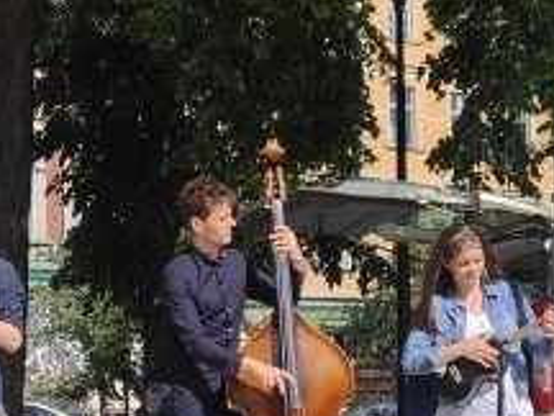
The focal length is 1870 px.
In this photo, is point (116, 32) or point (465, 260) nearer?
point (465, 260)

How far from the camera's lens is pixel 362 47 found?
19.9 meters

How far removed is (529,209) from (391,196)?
0.81 m

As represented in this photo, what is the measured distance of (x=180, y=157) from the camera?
72.1 feet

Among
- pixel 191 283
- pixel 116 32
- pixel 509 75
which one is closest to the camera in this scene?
pixel 191 283

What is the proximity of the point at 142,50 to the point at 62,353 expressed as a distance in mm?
23150

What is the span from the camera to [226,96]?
60.1 ft

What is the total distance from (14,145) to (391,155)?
136 ft

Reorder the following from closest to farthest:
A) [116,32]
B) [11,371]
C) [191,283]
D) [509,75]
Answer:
[191,283] < [11,371] < [509,75] < [116,32]

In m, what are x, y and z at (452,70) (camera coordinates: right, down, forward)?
(1.88, -1.47, 20.09)

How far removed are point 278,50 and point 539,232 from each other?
22.8 ft

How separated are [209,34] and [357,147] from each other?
4060 millimetres

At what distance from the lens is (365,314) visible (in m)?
47.4

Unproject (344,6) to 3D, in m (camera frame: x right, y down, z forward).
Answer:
(0.56, -1.66, 15.46)

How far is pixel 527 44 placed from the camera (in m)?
16.1

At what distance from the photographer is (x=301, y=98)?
61.7 ft

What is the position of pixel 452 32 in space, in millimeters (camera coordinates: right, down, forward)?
(1736, -1735, 18517)

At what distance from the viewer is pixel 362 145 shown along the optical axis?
2011 cm

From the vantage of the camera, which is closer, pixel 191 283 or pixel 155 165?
pixel 191 283

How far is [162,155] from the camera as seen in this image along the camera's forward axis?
23466 mm

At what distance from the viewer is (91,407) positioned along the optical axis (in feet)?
168

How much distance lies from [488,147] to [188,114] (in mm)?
3660
